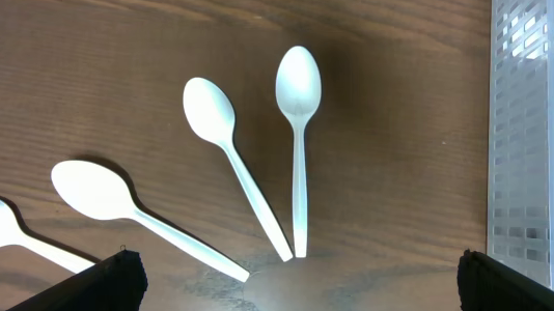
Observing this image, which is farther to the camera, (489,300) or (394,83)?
(394,83)

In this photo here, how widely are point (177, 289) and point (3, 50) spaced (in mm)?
252

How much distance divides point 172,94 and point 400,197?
20.6cm

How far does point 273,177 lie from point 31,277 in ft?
0.647

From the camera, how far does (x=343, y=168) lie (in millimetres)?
271

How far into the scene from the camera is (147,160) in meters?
0.278

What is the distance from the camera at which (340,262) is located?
0.259 meters

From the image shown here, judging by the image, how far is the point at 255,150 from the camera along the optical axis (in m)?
0.276

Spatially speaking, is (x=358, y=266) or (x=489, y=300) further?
(x=358, y=266)

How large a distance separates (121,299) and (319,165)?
0.656ft

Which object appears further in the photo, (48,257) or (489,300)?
(48,257)

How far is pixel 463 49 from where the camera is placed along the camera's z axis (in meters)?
0.286

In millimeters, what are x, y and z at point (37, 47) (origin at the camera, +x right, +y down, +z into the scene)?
(-205, -93, 299)

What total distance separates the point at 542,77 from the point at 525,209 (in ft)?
0.280

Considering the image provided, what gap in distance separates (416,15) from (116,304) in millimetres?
311

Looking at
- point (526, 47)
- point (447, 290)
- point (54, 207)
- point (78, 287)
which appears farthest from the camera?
point (54, 207)

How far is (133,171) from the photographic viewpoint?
0.277 m

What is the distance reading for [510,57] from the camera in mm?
250

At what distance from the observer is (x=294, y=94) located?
0.275 meters

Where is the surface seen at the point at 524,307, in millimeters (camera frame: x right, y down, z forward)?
(50, 31, 65)

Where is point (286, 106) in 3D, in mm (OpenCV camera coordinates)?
(8, -40, 275)

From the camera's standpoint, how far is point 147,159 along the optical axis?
0.913 feet

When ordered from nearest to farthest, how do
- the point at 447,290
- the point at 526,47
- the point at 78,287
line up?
the point at 78,287
the point at 526,47
the point at 447,290
